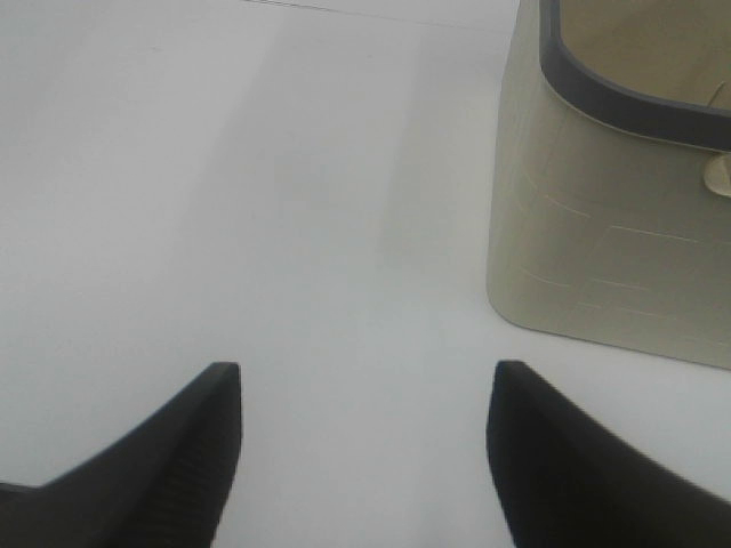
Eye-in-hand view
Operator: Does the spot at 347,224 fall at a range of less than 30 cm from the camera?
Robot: No.
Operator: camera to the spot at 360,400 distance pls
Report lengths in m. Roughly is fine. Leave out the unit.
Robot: 0.37
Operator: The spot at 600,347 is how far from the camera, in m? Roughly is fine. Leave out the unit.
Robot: 0.40
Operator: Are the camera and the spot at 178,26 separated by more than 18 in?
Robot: Yes.
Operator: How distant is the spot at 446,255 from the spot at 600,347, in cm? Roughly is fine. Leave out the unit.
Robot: 13
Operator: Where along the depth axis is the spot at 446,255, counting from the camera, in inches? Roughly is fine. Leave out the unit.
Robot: 17
